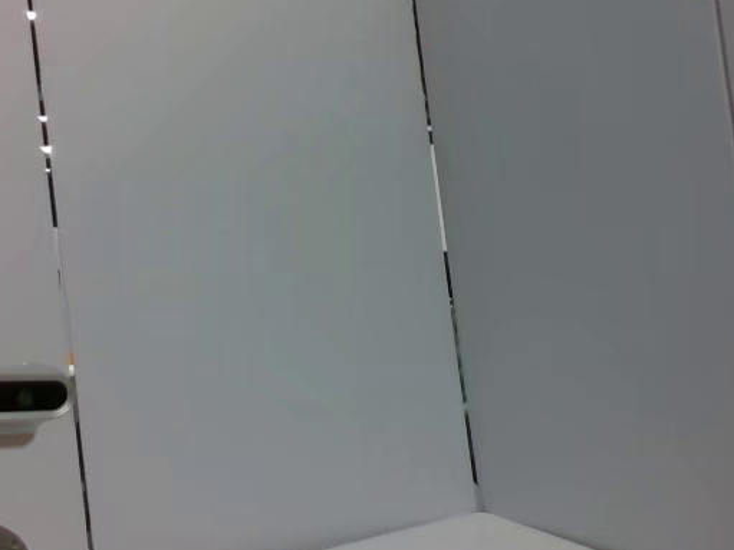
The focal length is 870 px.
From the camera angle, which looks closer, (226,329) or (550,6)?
(550,6)

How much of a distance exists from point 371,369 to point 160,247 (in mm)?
257

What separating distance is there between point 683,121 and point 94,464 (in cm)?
60.6

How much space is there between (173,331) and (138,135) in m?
0.197

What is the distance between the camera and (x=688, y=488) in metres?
0.686

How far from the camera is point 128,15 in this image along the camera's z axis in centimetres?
86.1

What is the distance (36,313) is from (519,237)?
46.5 cm

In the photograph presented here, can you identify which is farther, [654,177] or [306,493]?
[306,493]

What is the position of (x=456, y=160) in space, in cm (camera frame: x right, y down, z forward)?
(9.6, -12.4, 93.2)

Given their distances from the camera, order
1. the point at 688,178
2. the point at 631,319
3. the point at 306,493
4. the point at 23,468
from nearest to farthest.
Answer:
the point at 688,178
the point at 631,319
the point at 23,468
the point at 306,493

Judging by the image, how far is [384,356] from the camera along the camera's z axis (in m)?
0.942

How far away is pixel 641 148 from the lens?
68.7 centimetres

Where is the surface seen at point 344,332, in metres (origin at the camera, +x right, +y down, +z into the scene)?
(-0.025, 0.061, 0.927)

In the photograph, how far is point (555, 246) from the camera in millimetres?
797

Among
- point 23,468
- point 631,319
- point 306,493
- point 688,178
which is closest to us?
point 688,178

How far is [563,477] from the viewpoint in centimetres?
83.0

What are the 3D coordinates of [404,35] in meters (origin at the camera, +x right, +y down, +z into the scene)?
(0.042, -0.267, 0.964)

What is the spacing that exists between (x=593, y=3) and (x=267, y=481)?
1.808 ft

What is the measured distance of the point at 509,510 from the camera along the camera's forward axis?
0.918m

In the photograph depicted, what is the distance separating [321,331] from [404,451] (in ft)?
0.529

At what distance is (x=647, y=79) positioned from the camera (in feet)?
2.209

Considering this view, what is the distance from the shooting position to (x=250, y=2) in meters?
0.904

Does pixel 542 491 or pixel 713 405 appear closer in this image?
pixel 713 405
